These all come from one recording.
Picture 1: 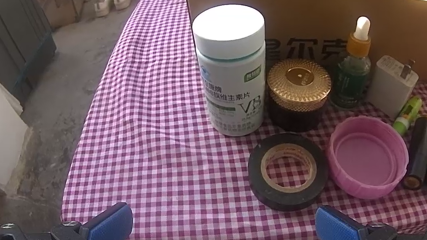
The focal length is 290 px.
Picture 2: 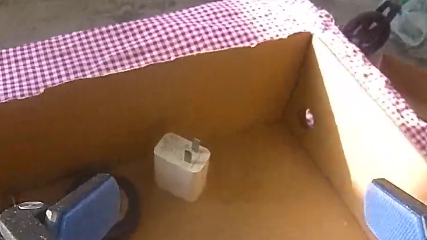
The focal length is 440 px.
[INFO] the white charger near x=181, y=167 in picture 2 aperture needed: 4.3 cm.
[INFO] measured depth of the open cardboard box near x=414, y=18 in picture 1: 19.9 cm.
